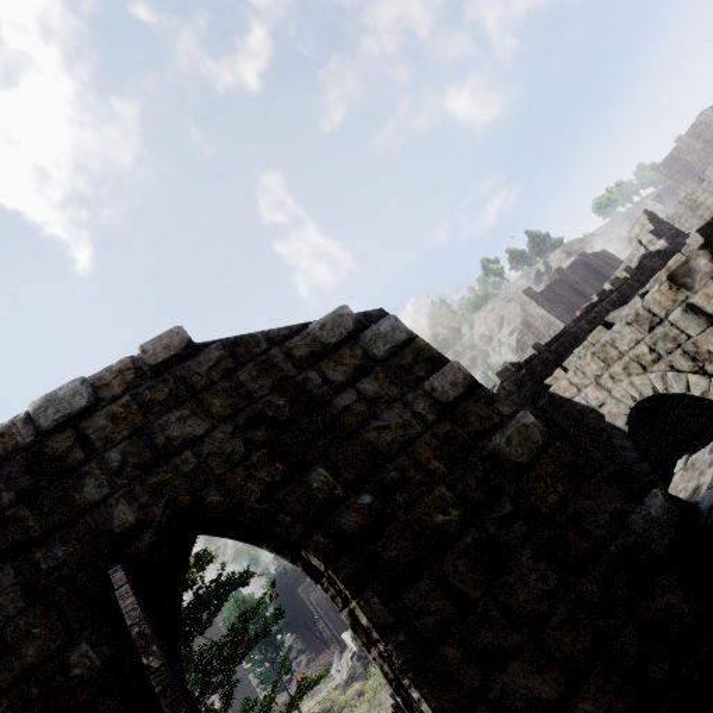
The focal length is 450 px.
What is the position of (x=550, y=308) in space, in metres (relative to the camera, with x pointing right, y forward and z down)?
(17.26, 41.88, -4.42)

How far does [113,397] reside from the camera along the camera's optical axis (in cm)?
481

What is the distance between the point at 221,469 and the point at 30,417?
2190 millimetres

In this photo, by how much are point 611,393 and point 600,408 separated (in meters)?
0.75

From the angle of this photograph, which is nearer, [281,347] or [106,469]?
[106,469]

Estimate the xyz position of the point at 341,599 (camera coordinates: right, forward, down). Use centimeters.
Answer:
(-16, 428, 227)

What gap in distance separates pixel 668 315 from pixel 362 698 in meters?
21.2

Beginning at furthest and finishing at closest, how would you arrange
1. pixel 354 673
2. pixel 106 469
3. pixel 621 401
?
pixel 354 673 > pixel 621 401 > pixel 106 469

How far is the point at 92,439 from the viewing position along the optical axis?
455 centimetres

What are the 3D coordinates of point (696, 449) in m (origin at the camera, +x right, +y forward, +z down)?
(7.88, 11.22, 2.15)

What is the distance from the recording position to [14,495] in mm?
4197

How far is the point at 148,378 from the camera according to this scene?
497cm

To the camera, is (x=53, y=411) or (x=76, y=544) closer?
(x=76, y=544)

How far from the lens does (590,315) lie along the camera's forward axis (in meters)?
14.6

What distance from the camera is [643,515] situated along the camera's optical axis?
4787mm

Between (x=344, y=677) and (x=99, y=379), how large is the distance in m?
28.9

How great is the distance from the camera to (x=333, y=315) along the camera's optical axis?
5.63m

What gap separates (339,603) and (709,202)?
34.4m

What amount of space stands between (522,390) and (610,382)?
2.59m

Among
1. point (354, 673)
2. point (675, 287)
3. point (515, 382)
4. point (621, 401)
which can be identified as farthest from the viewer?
point (354, 673)

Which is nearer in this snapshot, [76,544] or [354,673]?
[76,544]

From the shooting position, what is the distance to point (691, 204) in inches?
1154

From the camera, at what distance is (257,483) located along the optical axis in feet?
14.9
